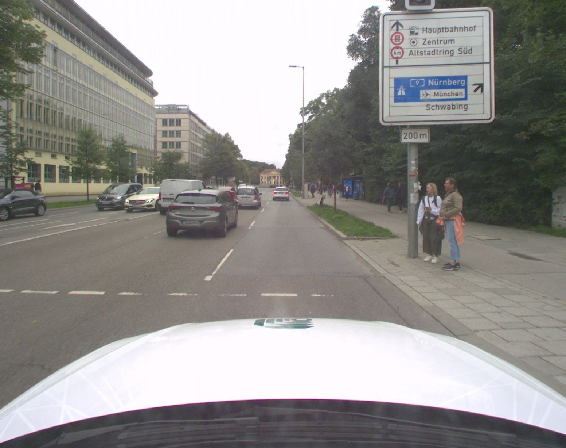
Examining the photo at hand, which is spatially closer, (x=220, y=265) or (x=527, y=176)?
(x=220, y=265)

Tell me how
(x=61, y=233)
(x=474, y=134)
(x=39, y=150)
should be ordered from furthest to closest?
(x=39, y=150) → (x=474, y=134) → (x=61, y=233)

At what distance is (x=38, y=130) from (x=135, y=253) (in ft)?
121

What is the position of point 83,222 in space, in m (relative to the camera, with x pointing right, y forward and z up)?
(-8.31, 14.64, 0.11)

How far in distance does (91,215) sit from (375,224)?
14.4m

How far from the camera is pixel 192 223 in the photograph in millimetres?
9793

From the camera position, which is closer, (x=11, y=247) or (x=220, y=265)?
(x=220, y=265)

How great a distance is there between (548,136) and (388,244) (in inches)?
276

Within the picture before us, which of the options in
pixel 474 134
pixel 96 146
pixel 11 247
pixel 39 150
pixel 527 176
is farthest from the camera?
pixel 39 150

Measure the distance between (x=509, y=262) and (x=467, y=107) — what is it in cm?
320

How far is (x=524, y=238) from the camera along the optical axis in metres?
9.95

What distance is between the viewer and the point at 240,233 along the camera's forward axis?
456 inches

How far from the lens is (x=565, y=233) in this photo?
10.6m

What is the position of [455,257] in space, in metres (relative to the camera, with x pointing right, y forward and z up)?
(3.28, 6.91, -0.59)

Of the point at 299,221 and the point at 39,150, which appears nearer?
the point at 299,221

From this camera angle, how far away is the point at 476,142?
12.4 meters

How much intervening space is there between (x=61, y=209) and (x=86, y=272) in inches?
862

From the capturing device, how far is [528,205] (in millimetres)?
12160

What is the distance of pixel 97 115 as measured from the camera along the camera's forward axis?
46.6 meters

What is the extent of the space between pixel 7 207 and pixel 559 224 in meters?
22.5

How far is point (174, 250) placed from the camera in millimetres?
8443

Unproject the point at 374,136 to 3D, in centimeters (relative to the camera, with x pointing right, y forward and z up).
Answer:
(713, 2724, 681)

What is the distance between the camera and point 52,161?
38.2m
